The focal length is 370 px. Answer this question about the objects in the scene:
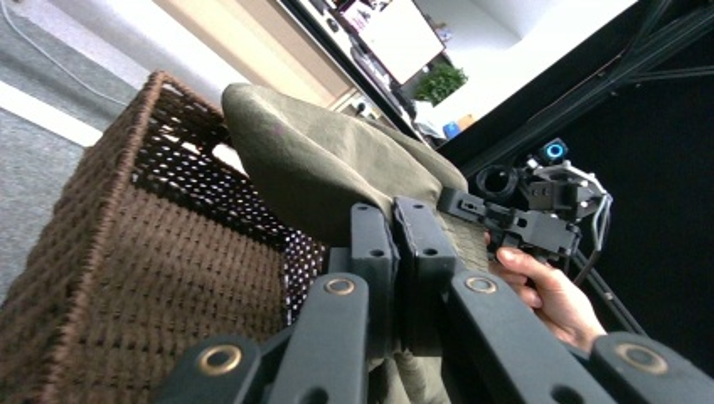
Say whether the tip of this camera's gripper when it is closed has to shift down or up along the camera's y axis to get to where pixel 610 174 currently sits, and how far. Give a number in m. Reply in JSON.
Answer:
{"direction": "up", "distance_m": 0.113}

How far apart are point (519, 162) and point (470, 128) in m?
0.261

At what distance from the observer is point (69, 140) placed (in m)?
1.128

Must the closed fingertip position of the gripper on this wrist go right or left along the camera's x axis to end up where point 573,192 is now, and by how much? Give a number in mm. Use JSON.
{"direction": "right", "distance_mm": 190}

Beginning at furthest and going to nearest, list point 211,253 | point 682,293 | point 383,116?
point 383,116
point 682,293
point 211,253

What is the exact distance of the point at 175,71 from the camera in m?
1.874

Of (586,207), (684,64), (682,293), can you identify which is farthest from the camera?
(684,64)

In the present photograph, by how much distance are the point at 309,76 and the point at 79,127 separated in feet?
3.012

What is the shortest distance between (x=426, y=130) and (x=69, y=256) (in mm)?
2131

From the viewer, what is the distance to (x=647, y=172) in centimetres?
128.0

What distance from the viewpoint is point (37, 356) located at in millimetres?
156

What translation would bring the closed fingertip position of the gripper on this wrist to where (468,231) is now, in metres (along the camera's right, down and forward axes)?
(0.094, 0.019, 0.225)

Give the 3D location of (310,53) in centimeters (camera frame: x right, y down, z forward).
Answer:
(-20.5, -66.2, 161.4)

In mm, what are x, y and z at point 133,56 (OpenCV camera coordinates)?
(-1025, -671, 1665)

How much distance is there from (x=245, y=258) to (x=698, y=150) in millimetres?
1484

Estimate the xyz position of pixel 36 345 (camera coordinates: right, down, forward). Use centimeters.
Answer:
(-14.5, 6.5, 16.4)

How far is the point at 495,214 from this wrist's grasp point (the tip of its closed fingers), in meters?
0.250

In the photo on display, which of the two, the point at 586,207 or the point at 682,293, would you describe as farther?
the point at 682,293

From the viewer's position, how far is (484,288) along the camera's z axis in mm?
70

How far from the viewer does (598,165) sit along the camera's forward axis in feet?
4.577

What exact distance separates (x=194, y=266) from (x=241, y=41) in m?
1.414

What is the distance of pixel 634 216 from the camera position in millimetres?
1265

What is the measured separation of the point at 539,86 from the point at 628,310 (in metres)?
0.871

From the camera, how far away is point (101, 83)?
1.400 meters

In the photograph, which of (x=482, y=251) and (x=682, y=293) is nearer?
(x=482, y=251)

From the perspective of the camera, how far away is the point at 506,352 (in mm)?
53
